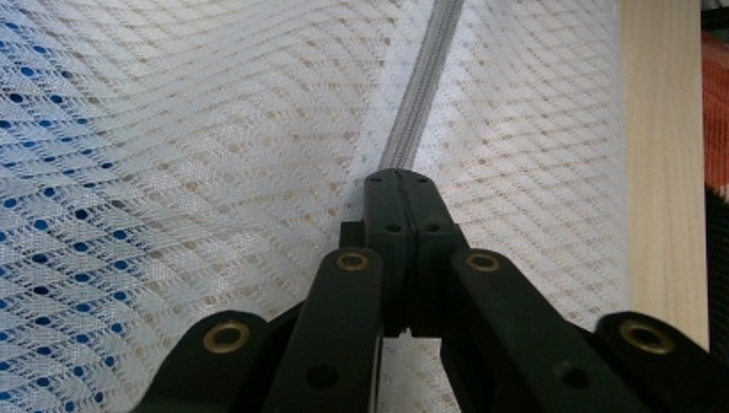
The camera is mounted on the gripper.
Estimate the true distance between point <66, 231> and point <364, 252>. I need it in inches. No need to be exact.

~3 inches

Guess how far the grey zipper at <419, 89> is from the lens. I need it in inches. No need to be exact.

~5 inches

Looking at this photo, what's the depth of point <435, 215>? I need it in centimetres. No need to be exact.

~8 centimetres

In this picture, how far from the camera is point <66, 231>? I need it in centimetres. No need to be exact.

~9 centimetres

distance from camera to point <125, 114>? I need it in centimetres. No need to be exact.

~11 centimetres

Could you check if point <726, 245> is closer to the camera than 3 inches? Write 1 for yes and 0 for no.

0

